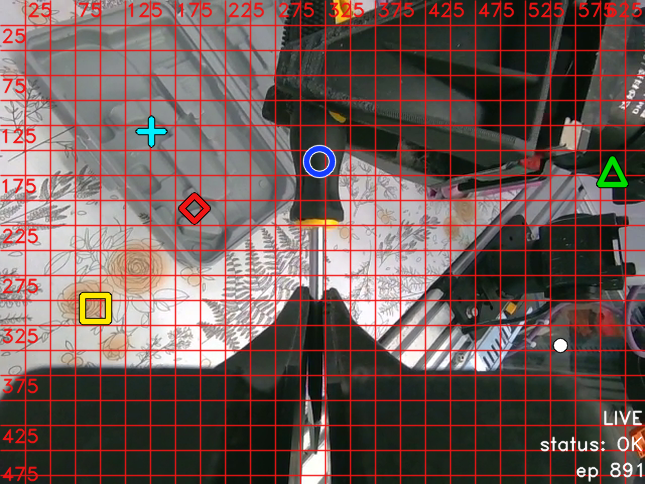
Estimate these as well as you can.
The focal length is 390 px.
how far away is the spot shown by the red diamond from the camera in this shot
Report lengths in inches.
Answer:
12.3 inches
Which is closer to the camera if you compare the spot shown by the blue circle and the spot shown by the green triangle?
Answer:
The spot shown by the blue circle
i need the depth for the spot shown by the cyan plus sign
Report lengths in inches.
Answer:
12.0 inches
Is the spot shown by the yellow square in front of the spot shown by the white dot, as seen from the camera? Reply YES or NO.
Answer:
YES
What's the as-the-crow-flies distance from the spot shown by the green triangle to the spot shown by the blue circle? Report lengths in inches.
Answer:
5.3 inches
